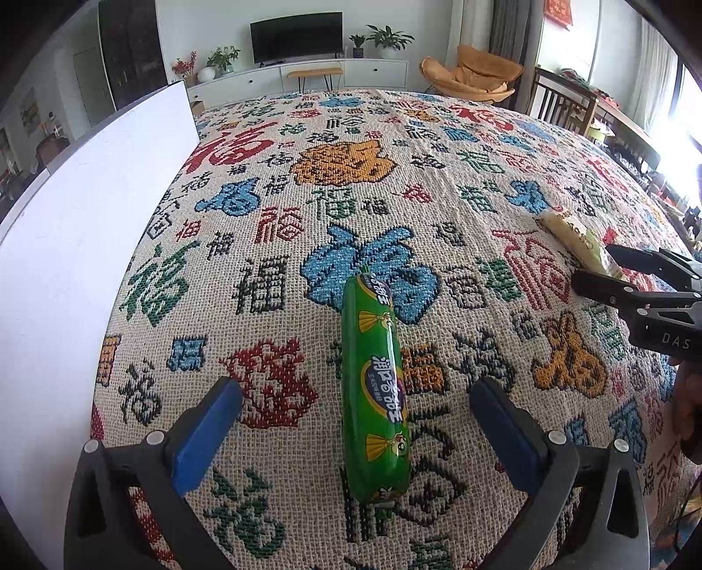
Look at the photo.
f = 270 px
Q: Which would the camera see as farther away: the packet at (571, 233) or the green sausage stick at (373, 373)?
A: The packet
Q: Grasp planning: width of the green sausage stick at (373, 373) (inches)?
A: 0.9 inches
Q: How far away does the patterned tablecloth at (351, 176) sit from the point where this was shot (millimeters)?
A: 205 millimeters
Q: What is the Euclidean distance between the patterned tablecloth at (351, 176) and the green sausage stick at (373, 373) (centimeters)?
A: 17.0 centimeters
